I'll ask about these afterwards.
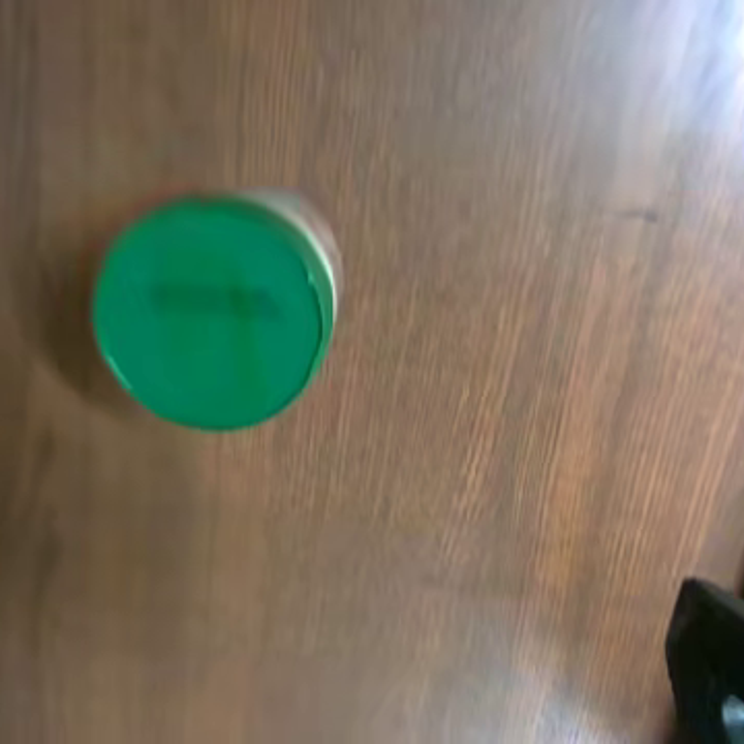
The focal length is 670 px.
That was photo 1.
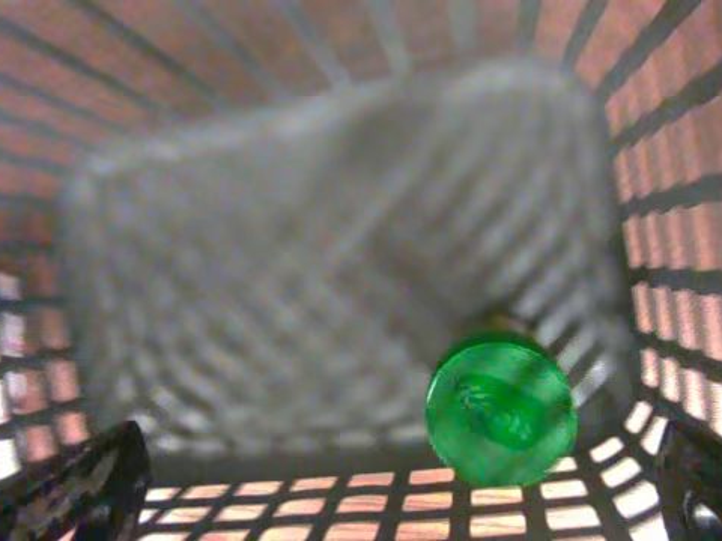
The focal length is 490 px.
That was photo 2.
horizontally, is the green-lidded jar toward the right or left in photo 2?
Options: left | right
right
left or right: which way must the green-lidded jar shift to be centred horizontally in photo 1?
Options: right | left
right
